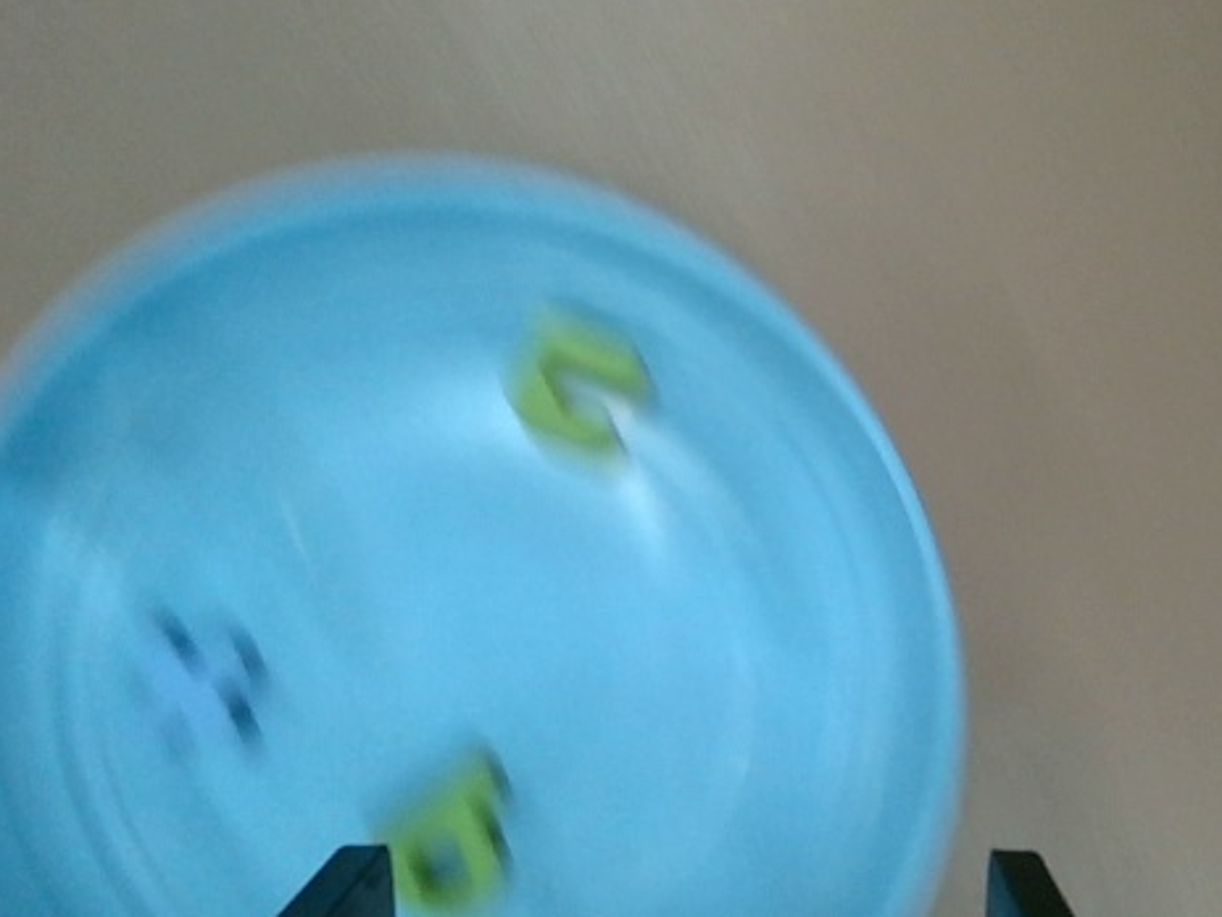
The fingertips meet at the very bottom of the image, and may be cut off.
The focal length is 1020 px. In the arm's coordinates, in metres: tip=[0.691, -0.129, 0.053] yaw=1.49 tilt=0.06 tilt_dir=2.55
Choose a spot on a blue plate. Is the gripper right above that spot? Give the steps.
Blue plate: pixel (420, 509)
Going straight down, the gripper lands at: (697, 809)
Offset right in the image ≈ -0.056 m
Offset up in the image ≈ 0.065 m
Image right, in the arm's axes = (cos(yaw), sin(yaw)) = (cos(1.49), sin(1.49)) = (0.081, 0.997)
Image up, in the arm's axes = (-sin(yaw), cos(yaw)) = (-0.997, 0.081)
Move = offset right × image right + offset up × image up = -0.056 × (0.081, 0.997) + 0.065 × (-0.997, 0.081) = (-0.069, -0.051) m
New position = tip + move = (0.691, -0.129) + (-0.069, -0.051) = (0.622, -0.180) m
Length of the move = √((-0.069)² + (-0.051)²) = 0.086 m
Lined up (within 0.02 m)? 0.086 ≥ 0.02, so no
